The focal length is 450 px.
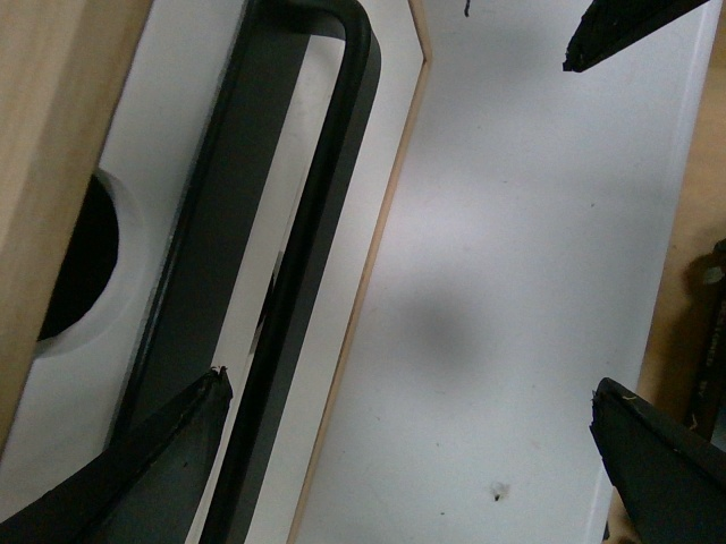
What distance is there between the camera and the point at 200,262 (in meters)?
0.118

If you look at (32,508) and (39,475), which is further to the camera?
(39,475)

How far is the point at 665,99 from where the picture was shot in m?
0.249

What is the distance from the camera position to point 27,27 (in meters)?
0.082

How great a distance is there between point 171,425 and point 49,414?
3.2 cm

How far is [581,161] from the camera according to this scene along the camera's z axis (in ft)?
0.842

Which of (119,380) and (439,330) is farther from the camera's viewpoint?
(439,330)

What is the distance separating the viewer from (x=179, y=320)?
115mm

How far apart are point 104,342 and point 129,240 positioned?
0.078ft

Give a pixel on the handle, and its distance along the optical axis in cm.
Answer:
(307,227), 11.4 cm

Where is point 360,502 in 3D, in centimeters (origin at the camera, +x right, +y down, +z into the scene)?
(-0.2, 13.1, 26.3)

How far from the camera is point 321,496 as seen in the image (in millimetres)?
269

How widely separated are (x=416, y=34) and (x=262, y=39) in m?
0.170

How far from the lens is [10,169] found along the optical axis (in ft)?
0.265

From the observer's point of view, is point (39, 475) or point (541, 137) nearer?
point (39, 475)

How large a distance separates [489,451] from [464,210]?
0.138 m

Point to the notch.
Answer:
[79,273]

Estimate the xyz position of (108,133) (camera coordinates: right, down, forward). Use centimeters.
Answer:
(-5.2, -3.0, 9.2)

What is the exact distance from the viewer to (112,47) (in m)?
0.087
